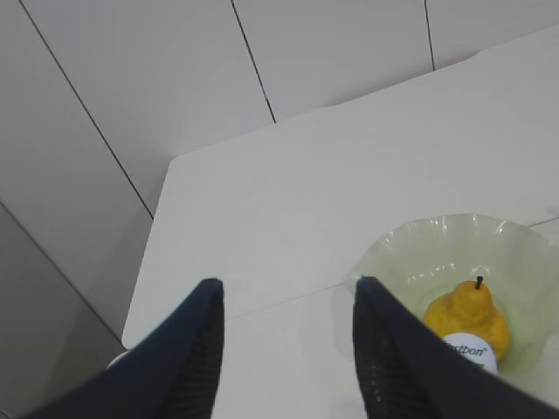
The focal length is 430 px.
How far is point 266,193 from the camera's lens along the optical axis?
0.81m

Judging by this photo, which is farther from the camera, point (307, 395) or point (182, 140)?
point (182, 140)

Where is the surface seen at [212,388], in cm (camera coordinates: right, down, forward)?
(-1.6, 4.7, 10.6)

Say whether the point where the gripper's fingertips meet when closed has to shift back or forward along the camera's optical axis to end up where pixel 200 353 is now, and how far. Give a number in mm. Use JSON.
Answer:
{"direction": "back", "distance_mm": 29}

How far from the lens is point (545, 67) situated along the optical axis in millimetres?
868

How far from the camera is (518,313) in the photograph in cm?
44.3

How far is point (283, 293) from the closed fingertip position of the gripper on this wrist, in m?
0.47

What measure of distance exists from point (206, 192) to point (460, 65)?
65.7 cm

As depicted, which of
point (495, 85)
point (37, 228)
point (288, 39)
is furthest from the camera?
point (37, 228)

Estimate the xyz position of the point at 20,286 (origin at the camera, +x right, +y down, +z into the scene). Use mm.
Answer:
(-647, 227, 1080)

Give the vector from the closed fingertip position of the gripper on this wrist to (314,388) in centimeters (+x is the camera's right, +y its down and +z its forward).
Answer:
(3.3, 17.0, 33.1)

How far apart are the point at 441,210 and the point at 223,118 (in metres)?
0.61

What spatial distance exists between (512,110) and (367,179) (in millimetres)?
295

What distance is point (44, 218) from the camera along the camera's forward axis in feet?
3.73

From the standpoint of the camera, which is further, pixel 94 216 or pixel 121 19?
pixel 94 216

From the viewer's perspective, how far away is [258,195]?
2.653 feet

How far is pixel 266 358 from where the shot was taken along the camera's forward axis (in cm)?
50.2

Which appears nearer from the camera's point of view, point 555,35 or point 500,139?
point 500,139

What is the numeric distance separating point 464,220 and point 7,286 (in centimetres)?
104.0

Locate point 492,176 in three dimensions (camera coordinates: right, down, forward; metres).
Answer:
(0.316, -0.028, 0.645)

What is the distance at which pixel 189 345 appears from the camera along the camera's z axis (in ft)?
0.27

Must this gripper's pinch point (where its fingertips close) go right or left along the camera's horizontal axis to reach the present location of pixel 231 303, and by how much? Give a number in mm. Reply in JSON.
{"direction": "left", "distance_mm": 69}

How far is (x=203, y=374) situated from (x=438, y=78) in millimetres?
1012

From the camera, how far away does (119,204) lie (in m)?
1.14

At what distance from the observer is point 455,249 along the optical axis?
512 millimetres

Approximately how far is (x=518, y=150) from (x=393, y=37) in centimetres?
45.1

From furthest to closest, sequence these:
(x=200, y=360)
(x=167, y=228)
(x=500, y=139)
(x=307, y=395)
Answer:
1. (x=167, y=228)
2. (x=500, y=139)
3. (x=307, y=395)
4. (x=200, y=360)
